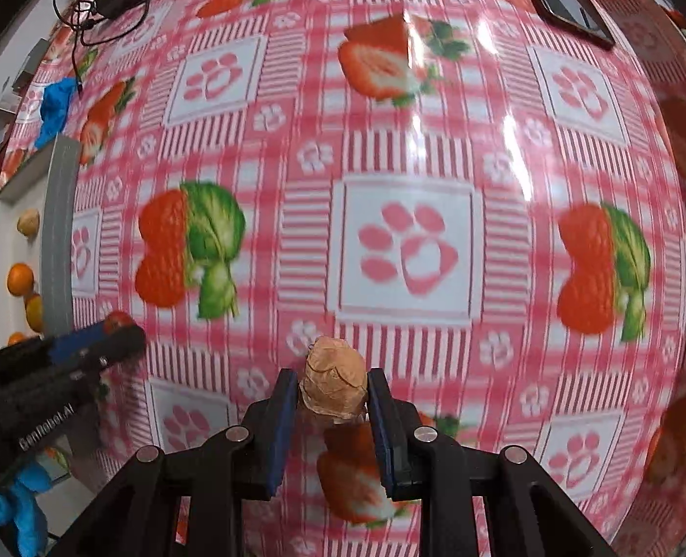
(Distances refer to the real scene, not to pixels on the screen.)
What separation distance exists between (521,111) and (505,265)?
92 millimetres

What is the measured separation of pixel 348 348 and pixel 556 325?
0.364 feet

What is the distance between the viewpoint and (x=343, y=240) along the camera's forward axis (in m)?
0.144

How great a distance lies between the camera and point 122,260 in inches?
6.48

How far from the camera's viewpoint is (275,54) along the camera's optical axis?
0.494 feet

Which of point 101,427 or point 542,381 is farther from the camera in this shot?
point 101,427

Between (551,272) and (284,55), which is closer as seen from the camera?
(551,272)

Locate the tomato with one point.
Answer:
[117,321]

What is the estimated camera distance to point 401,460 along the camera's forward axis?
0.227ft

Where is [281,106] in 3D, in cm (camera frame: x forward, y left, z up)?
(14.9, 3.4, 9.9)

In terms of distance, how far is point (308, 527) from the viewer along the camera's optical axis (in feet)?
0.474

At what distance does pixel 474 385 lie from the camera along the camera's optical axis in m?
0.134

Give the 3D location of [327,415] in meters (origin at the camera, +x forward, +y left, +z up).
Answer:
(0.109, 0.006, -0.053)

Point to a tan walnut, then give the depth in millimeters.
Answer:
[332,381], 107 millimeters

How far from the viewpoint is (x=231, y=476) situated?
0.192ft

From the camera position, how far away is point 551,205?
0.129m

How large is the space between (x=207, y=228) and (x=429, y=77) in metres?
0.152

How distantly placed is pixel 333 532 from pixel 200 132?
0.268 meters

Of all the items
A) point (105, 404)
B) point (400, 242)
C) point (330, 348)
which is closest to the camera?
point (330, 348)
